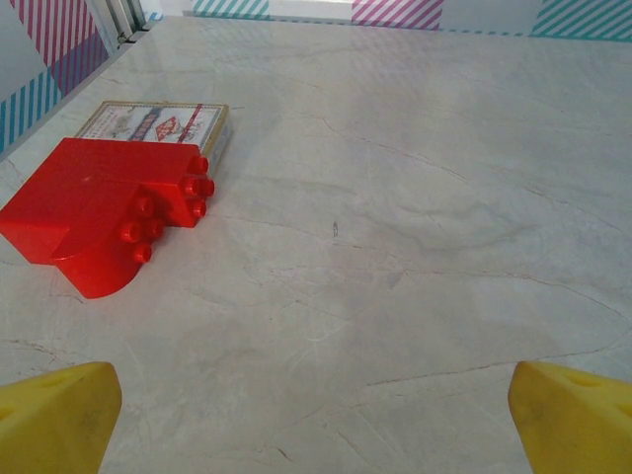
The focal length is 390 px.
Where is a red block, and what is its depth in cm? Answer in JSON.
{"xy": [89, 214], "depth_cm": 17.0}
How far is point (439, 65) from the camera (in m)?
0.315
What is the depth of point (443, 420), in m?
0.142
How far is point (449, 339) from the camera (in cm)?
16.3
